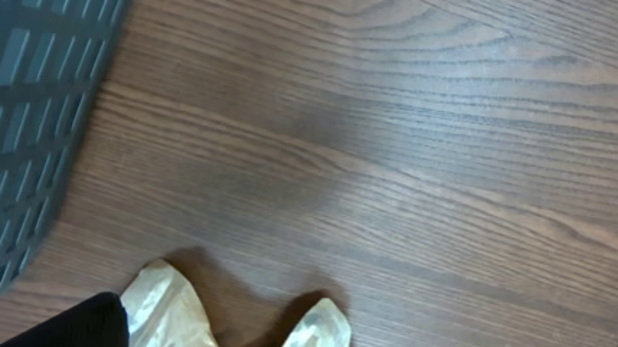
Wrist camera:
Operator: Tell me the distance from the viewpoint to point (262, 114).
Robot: 36 centimeters
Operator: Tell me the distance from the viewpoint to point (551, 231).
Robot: 35 centimeters
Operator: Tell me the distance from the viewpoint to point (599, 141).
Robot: 34 centimeters
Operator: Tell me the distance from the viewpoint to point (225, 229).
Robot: 37 centimeters
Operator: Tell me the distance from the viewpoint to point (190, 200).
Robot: 37 centimeters
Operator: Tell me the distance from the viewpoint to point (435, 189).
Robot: 36 centimeters
